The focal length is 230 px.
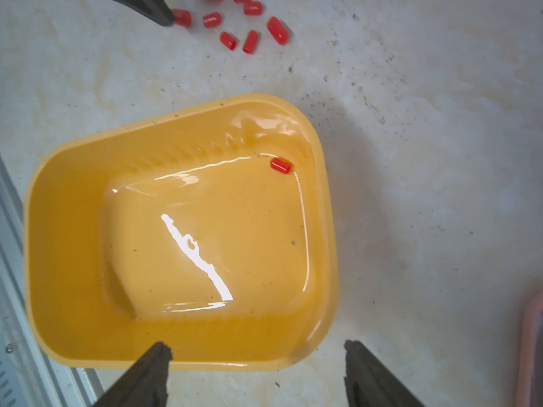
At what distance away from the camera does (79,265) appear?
0.209 m

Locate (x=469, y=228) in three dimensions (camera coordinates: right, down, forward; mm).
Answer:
(148, 18, 180)

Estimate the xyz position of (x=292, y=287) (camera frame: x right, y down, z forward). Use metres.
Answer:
(0.018, 0.068, 0.197)

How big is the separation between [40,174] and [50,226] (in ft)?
0.139

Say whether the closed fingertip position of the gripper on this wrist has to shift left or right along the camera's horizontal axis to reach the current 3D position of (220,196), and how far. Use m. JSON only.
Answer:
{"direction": "left", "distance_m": 0.044}

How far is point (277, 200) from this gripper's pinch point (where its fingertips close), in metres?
0.128

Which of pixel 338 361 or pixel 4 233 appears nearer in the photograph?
pixel 338 361

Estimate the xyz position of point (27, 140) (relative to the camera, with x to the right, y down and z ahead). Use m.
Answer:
(-0.312, -0.075, 0.276)

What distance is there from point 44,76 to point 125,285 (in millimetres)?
273

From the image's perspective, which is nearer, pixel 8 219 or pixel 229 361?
pixel 229 361

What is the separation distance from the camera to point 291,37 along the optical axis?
0.221 m

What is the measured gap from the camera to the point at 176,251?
0.220m

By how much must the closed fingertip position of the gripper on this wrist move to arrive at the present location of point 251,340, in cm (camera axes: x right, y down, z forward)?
(-1.0, 4.2, 7.6)

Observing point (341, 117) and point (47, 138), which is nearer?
point (341, 117)

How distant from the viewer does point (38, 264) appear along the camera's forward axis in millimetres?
178

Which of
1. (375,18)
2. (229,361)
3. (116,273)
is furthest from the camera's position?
(116,273)

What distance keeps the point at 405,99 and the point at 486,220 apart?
0.106 m

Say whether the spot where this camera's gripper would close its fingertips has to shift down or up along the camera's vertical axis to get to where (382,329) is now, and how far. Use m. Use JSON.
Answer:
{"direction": "down", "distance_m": 0.039}

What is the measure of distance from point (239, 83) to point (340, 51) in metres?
0.094

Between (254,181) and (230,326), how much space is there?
123mm

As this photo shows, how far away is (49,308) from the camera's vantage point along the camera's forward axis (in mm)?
177

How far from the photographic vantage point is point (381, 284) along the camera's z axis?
0.187 m

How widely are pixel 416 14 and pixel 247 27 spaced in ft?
0.478

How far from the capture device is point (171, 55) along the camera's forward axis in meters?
0.245

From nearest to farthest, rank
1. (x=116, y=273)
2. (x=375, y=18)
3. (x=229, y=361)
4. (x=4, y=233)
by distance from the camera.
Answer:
(x=229, y=361), (x=375, y=18), (x=116, y=273), (x=4, y=233)

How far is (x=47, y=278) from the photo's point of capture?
182 mm

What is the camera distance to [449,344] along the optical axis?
0.174 meters
